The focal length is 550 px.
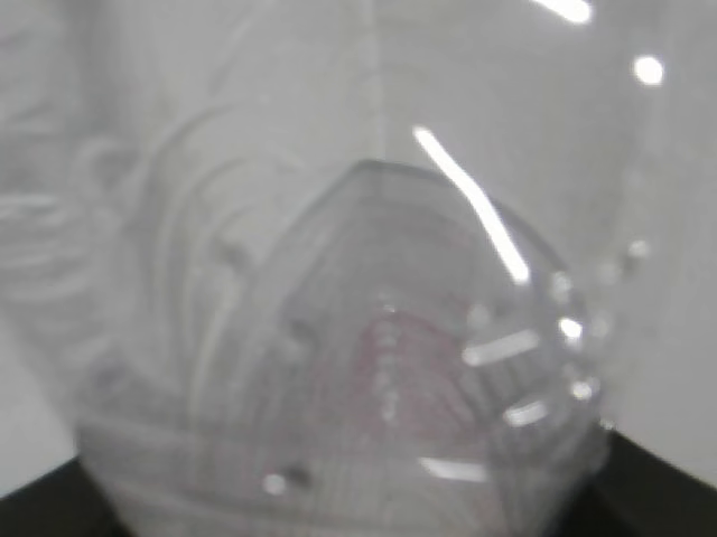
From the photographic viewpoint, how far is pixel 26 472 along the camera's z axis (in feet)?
1.022

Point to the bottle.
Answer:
(370, 335)
